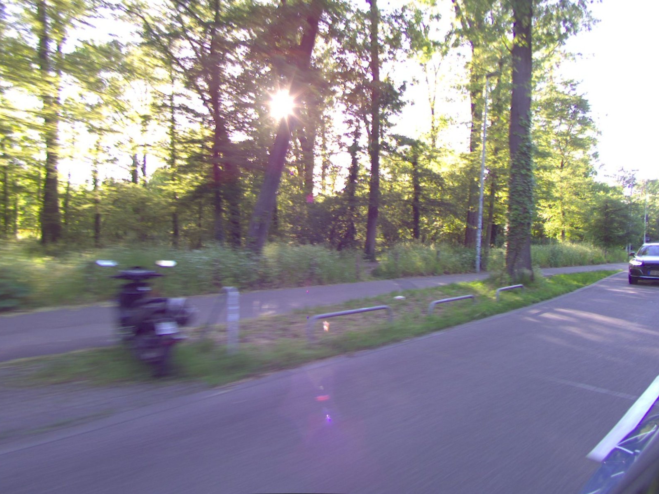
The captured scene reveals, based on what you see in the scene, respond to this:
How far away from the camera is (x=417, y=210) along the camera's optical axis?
86.1 feet

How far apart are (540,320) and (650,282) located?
468 inches

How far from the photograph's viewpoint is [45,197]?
65.4 feet

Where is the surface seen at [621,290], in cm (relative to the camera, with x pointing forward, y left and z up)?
(1410, -948, -135)

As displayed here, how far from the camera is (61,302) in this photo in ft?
24.9

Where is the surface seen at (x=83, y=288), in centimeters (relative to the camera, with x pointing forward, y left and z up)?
(823, 517, -84)

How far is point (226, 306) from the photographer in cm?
836

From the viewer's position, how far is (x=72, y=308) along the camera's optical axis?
23.9ft

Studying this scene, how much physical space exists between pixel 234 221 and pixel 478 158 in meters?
12.3

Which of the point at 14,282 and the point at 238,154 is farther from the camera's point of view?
the point at 238,154

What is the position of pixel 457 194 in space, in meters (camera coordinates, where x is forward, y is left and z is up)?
(21.17, -6.43, 2.57)

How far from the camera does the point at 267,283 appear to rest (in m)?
11.0

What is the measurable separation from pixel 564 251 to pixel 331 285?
2069 cm

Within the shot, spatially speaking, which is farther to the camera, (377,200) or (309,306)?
(377,200)

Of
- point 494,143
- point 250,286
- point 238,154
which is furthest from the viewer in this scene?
point 494,143

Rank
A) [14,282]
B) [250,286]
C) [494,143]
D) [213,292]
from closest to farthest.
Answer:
1. [14,282]
2. [213,292]
3. [250,286]
4. [494,143]

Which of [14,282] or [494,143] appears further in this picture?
[494,143]

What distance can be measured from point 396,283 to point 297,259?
3187mm

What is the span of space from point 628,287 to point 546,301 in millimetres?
5885

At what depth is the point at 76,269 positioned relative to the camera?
8168 mm

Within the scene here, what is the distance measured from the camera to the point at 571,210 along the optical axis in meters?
37.0

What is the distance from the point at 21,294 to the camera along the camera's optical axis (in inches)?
292

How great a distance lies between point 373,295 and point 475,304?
2347 mm
